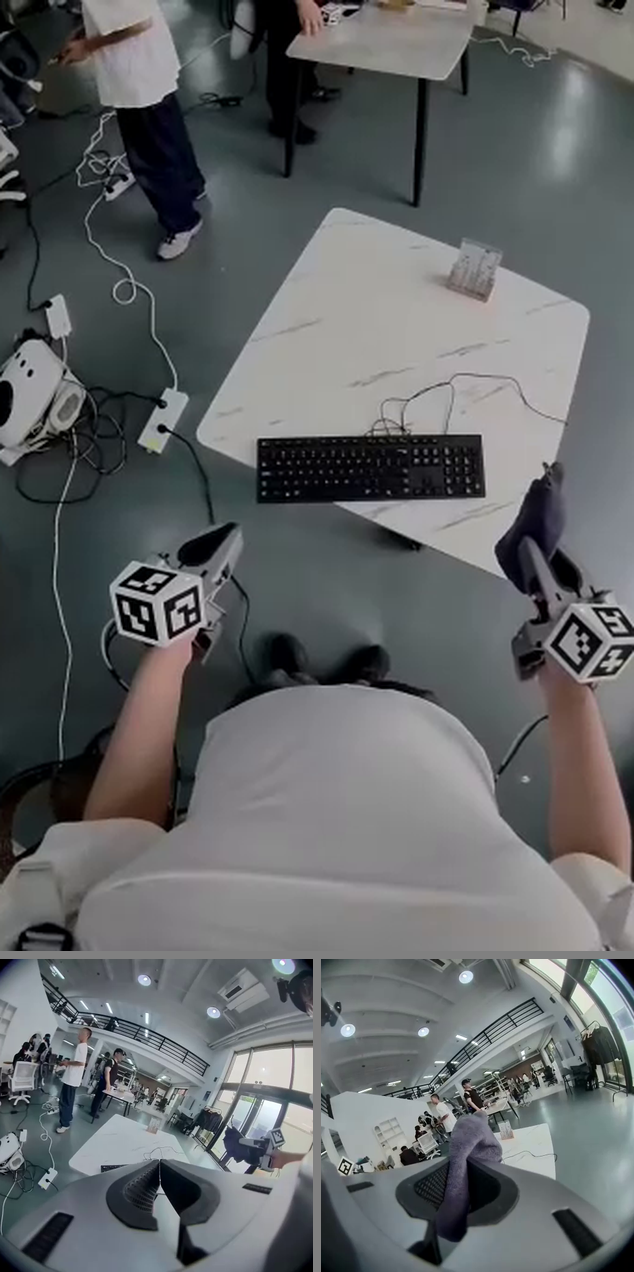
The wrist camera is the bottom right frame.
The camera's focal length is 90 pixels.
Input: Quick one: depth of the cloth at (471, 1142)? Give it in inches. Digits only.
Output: 3.9
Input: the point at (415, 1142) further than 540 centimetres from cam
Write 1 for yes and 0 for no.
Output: 0
